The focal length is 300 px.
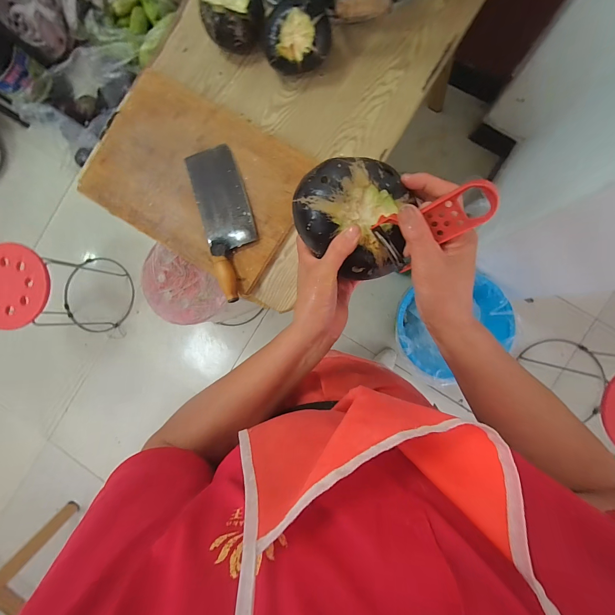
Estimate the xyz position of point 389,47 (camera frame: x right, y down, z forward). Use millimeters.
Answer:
(174, -556, 640)

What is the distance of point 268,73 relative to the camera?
66.6 cm

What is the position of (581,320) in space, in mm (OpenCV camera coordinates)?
(1115, 52, 1221)

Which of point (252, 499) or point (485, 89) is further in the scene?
point (485, 89)

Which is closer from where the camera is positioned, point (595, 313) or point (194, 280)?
point (194, 280)

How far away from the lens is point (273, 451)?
22.6 cm

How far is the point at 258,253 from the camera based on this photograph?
63.4 centimetres

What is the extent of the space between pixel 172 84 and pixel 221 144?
0.650ft

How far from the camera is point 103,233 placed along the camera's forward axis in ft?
4.828

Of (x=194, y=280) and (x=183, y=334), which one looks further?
(x=183, y=334)

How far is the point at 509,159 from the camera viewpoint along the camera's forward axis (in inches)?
44.94

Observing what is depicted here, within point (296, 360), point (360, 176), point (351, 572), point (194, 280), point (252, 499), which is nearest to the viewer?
point (351, 572)

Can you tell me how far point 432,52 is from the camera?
0.633 meters

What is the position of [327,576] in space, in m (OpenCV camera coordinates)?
(0.010, 0.134, 0.150)

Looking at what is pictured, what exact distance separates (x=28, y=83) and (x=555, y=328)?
2.503m

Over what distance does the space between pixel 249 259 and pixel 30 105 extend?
5.137ft

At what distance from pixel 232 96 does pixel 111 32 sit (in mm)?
1240

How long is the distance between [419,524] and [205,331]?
1299 mm

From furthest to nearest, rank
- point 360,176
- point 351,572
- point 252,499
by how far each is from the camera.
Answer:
1. point 360,176
2. point 252,499
3. point 351,572

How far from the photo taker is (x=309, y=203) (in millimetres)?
287

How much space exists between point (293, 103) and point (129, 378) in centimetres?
142.7

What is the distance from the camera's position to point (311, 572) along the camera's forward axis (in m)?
0.151

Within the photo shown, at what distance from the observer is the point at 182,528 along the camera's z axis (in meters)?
0.181
